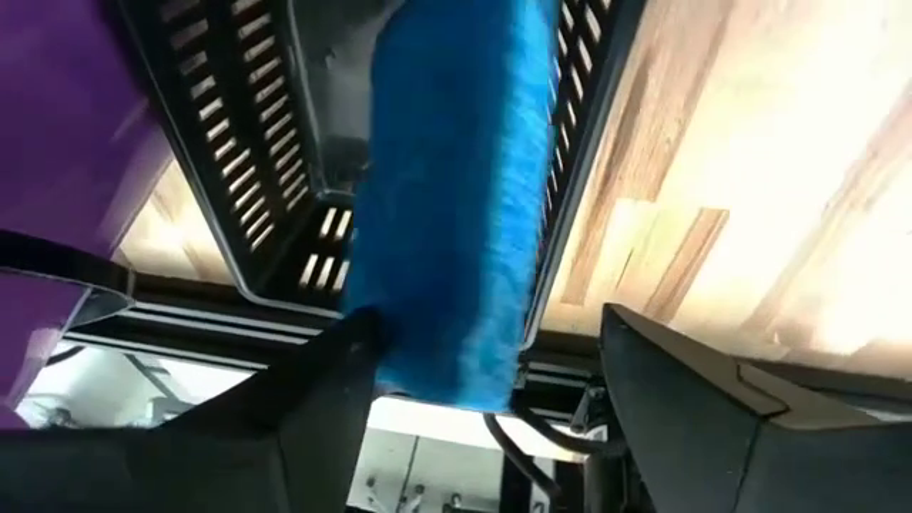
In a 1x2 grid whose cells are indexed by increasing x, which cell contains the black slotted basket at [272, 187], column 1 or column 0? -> column 0
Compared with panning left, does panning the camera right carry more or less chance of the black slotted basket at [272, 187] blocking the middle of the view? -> less
